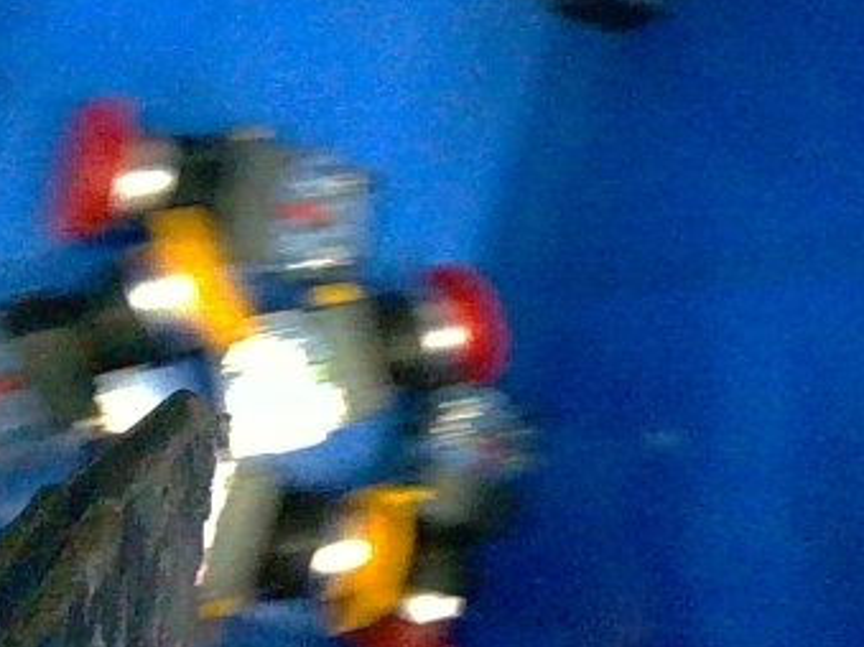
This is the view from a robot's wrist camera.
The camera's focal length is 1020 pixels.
Which way should the end effector shift to line up with the red cap at (98, 141), left or right?
(1) left
(2) right
Answer:
1
